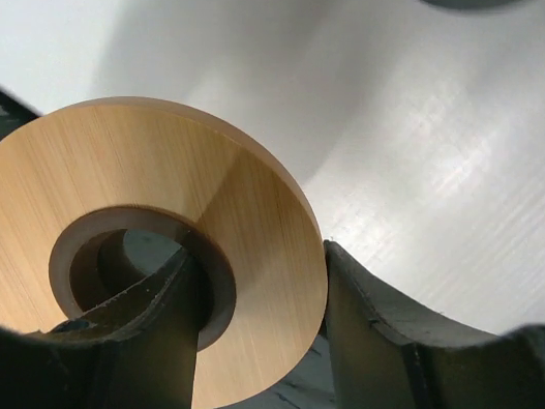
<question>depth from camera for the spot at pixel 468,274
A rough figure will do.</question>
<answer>22 centimeters.</answer>
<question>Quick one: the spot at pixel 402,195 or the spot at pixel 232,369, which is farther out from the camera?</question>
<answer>The spot at pixel 402,195.</answer>
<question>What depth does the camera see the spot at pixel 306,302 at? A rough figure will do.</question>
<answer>14 centimeters.</answer>
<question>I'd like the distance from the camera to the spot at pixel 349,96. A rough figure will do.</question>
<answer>20 centimeters.</answer>
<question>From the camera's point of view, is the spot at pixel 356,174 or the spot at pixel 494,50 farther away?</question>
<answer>The spot at pixel 356,174.</answer>
